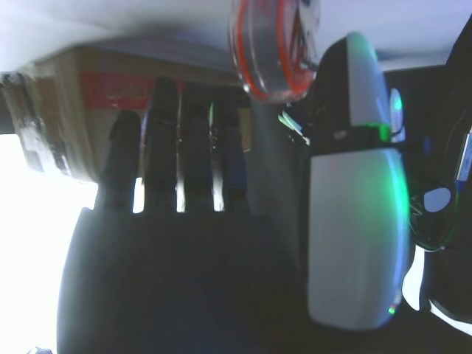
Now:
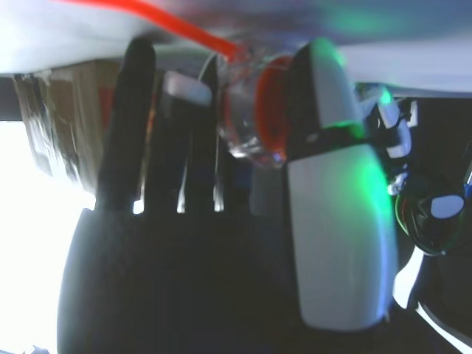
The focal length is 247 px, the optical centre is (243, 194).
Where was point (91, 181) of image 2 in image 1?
[79, 166]
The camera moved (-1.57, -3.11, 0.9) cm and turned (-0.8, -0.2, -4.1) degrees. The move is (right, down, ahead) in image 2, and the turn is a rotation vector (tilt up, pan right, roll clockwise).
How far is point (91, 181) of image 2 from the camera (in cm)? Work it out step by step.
Same point in image 1: (79, 166)
Lens distortion: small
With the camera's turn undone = (79, 166) rotated by (0.8, 0.2, 4.1) degrees = (82, 151)
Parallax in y = 151 - 181 = -30 px
Pixels from centre = 151 - 194 = -43 px
Depth = (focal length * move down - pixels from centre * move ahead) / parallax = (247 * (-3.11) - (-43) * 0.9) / (-30) = (-768.17 - (-38.7)) / (-30) = -729.47 / (-30) = 24.3 cm
